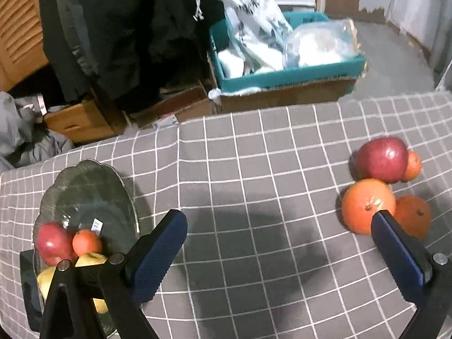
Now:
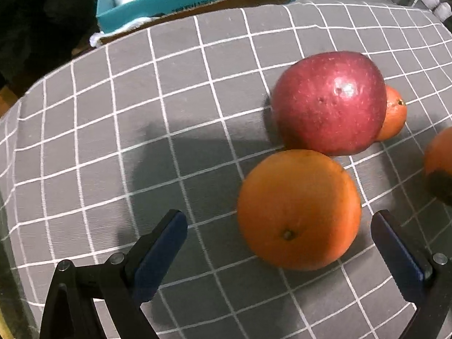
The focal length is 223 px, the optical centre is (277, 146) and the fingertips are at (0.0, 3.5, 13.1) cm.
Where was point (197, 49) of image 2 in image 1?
[315, 126]
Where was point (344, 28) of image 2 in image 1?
[391, 115]
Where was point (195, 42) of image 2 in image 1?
[312, 121]
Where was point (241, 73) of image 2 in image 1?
[337, 142]
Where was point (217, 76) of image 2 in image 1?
[325, 142]
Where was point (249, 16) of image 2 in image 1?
[341, 109]
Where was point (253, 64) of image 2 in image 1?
[343, 137]
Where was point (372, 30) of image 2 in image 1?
[407, 115]
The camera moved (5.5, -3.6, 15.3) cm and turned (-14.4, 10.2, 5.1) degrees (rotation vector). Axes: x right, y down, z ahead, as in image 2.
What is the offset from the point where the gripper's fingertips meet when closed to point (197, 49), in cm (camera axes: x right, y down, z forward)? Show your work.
Same point in image 1: (315, 126)
Lens distortion: too large to triangulate
Depth by eye ≈ 15.9 cm
Right of the camera ≈ -6.4 cm
Down from the camera ≈ -7.8 cm
Offset = (right, down, depth) − fingertips = (-6.4, -7.8, 15.9) − (0.0, 3.5, 13.1) = (-6.4, -11.3, 2.8) cm
Between the fingers? no
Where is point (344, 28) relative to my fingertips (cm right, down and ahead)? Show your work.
Same point in image 1: (391, 115)
Lens distortion: too large to triangulate
Depth by eye ≈ 20.2 cm
Right of the camera ≈ 7.0 cm
Down from the camera ≈ -12.4 cm
Offset = (right, down, depth) − fingertips = (7.0, -12.4, 20.2) − (0.0, 3.5, 13.1) = (7.0, -15.9, 7.1) cm
Between the fingers? no
